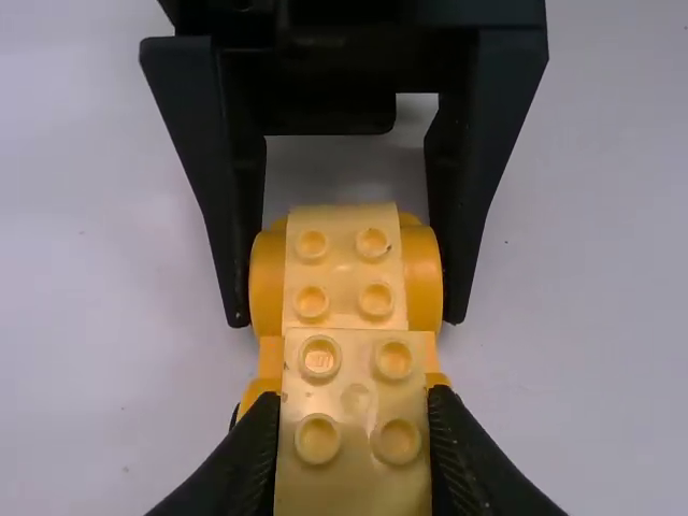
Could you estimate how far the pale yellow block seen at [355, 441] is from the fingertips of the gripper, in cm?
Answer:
The gap is 1.1 cm.
